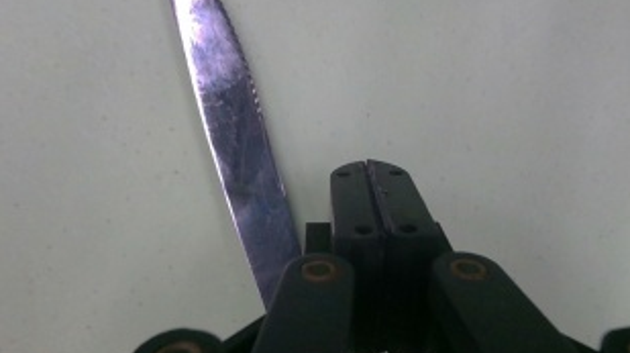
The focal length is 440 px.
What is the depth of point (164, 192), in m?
0.122
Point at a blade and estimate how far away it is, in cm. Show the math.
Pixel: (223, 86)
Opposite edges: (202, 122), (257, 106)
Apparent size = sqrt((257 - 202)^2 + (122 - 106)^2) = 57 px
Actual size: about 1.6 cm
Depth = focal length * actual size / apparent size = 440 * 1.6 / 57 = 12.4 cm
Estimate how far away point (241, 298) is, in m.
0.112
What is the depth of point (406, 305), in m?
0.079
